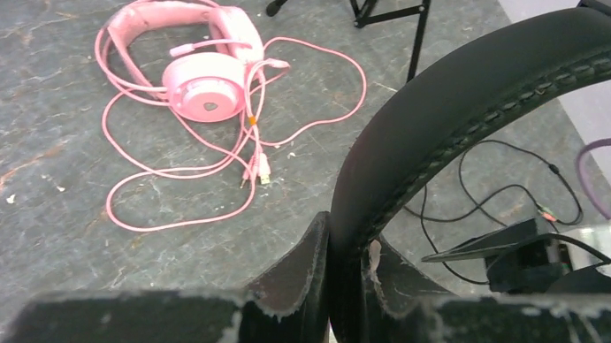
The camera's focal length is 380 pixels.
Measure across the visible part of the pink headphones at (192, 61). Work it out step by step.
True size ≈ 20.8 cm
Edge pixels: (135, 1), (239, 111)
Size in the image = √((239 − 135)² + (111 − 1)²) = 151 px
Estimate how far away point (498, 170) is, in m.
0.677
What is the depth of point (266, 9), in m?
0.622
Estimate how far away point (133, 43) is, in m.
0.538
